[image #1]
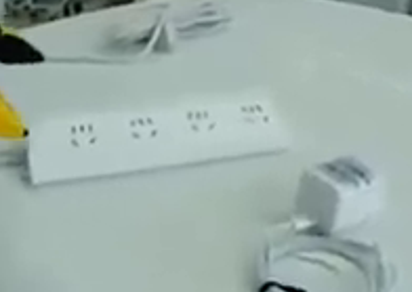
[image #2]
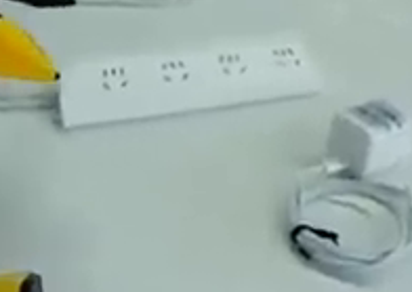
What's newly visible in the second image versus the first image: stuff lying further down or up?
down
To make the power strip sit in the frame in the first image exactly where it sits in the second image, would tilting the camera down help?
yes
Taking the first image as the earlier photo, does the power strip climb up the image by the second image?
yes
